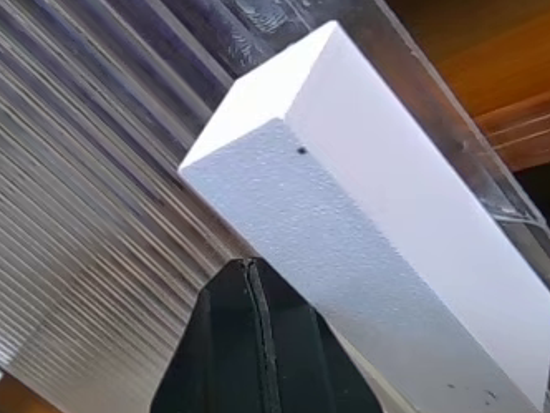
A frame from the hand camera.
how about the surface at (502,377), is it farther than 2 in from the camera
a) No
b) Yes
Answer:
b) Yes
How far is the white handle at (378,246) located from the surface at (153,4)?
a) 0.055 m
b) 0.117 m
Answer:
a) 0.055 m
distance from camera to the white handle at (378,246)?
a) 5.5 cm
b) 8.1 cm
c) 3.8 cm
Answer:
b) 8.1 cm
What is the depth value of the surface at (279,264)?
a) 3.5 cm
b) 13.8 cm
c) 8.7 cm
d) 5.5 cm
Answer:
c) 8.7 cm
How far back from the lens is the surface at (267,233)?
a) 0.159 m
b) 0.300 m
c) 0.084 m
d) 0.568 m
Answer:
c) 0.084 m
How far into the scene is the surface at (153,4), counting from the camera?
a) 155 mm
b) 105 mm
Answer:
b) 105 mm
